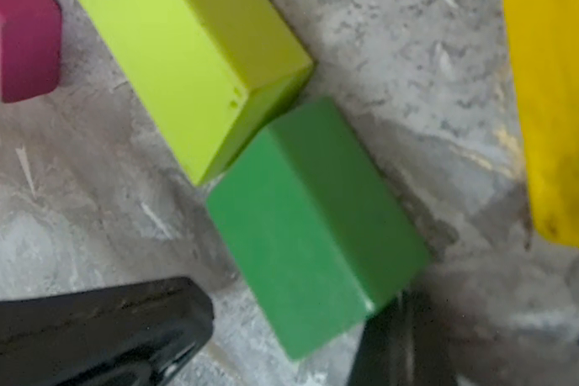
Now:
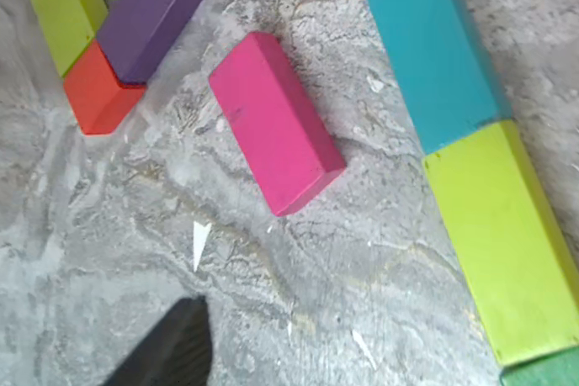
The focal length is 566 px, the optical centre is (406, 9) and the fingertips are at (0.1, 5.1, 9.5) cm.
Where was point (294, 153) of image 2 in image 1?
out of view
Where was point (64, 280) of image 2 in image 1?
out of view
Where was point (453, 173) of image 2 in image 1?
out of view
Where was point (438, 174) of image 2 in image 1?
out of view
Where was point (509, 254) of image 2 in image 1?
[144, 21]
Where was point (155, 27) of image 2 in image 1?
out of view
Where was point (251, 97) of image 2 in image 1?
out of view
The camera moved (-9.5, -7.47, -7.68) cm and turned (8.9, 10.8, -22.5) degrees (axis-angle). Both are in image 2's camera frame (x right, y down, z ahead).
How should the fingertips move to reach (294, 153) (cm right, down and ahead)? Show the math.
Same point in image 1: out of view, so can't triangulate
Depth by eye ~ 20.6 cm
Right of the camera ~ -4.1 cm
Down from the camera ~ 4.9 cm
Offset = (right, down, depth) - fingertips = (-4.1, 4.9, 20.6) - (0.1, 5.1, 9.5) = (-4.2, -0.2, 11.1) cm
Between the fingers? no
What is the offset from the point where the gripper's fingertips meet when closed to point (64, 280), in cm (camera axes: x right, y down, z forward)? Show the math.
Same point in image 1: out of view, so can't triangulate
Depth by eye ~ 27.5 cm
Right of the camera ~ -16.6 cm
Down from the camera ~ 12.3 cm
Offset = (right, down, depth) - fingertips = (-16.6, 12.3, 27.5) - (0.1, 5.1, 9.5) = (-16.7, 7.2, 18.0) cm
Between the fingers? no
